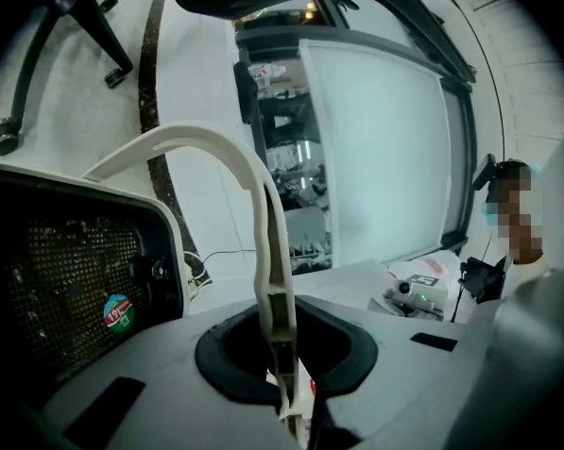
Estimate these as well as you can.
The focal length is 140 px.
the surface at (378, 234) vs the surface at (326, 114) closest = the surface at (326, 114)
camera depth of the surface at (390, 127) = 0.709 meters
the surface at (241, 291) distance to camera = 0.538 meters
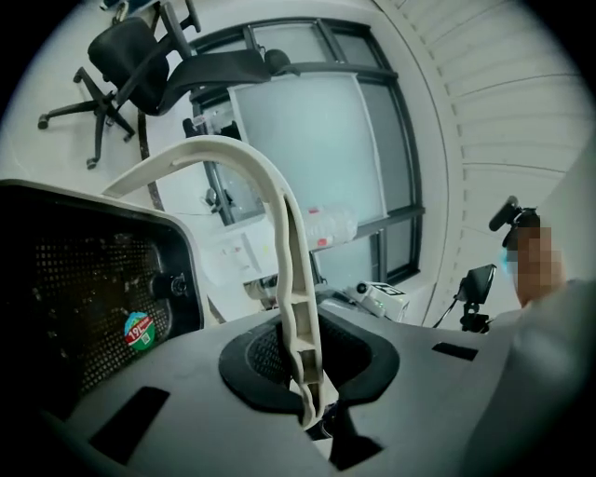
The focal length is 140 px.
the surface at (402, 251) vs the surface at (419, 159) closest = the surface at (419, 159)
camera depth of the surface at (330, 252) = 1.410 meters
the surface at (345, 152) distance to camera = 1.172 meters
